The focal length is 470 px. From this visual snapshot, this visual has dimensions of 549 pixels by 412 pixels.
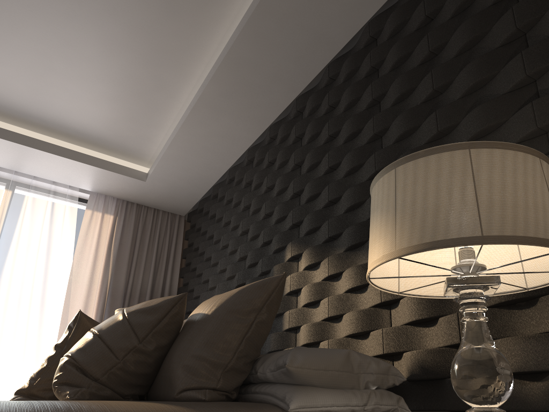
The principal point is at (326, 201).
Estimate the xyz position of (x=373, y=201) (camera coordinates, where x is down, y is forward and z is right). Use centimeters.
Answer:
(0, 111, 11)

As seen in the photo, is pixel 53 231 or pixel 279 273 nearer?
pixel 279 273

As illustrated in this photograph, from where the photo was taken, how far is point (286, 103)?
3206 millimetres

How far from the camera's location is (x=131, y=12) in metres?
2.71

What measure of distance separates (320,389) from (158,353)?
68cm

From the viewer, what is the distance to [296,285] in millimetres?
2580

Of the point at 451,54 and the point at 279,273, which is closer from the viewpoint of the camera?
the point at 451,54

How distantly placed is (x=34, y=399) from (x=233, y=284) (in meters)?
1.60

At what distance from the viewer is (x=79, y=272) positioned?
4219 millimetres

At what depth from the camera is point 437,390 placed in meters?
1.61

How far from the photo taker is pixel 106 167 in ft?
13.5

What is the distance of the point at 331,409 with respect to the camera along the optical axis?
1.48 m

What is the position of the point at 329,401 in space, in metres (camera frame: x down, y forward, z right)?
(0.63, 1.49, 0.01)

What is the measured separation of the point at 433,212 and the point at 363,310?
118 centimetres

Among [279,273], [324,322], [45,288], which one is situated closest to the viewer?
[324,322]

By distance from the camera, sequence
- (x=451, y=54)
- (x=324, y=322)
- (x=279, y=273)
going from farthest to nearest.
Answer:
(x=279, y=273), (x=324, y=322), (x=451, y=54)

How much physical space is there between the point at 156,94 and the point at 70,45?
0.63 meters

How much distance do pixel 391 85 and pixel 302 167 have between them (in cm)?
88

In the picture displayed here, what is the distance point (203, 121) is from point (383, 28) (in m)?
1.57

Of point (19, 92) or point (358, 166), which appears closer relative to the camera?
point (358, 166)

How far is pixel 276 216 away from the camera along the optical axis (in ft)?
9.77

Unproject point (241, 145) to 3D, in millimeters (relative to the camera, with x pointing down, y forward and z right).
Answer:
(-442, 3710, -667)

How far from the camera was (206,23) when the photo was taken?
2.78 m
